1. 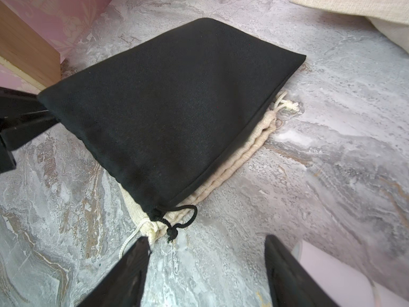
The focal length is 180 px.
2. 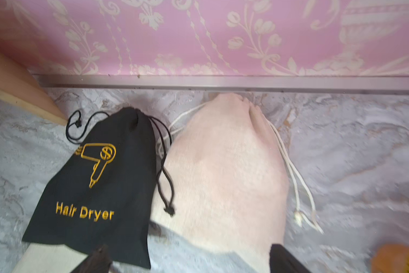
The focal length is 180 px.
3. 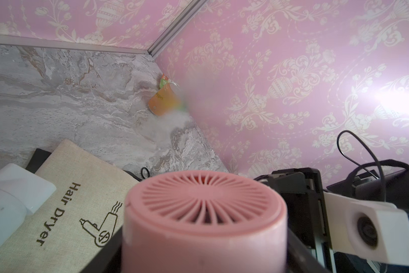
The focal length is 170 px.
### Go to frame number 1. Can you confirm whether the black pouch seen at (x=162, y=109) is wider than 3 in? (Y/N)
Y.

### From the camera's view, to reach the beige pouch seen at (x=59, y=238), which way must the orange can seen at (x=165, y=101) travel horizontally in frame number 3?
left

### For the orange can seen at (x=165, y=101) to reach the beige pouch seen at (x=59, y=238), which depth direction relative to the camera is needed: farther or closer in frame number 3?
closer

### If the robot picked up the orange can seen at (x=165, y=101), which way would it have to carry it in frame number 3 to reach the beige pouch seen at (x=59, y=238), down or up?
down

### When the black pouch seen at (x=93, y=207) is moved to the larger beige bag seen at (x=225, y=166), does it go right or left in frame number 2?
right

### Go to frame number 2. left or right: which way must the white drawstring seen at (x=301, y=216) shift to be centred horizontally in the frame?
left

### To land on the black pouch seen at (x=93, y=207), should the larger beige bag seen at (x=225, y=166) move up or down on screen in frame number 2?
down

